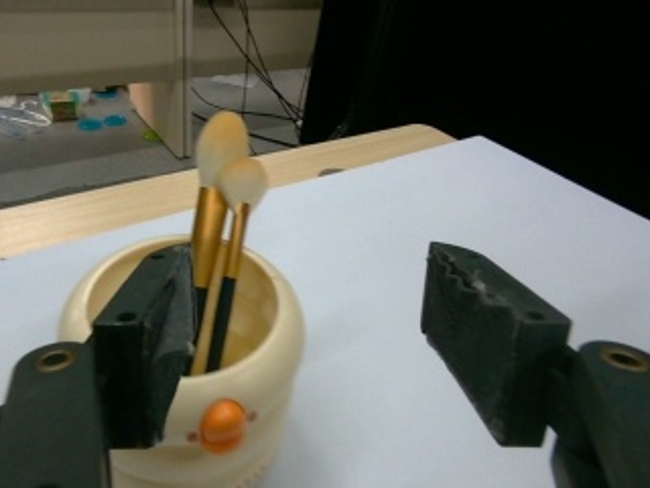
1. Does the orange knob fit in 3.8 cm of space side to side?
yes
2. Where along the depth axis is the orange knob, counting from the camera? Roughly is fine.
15 cm
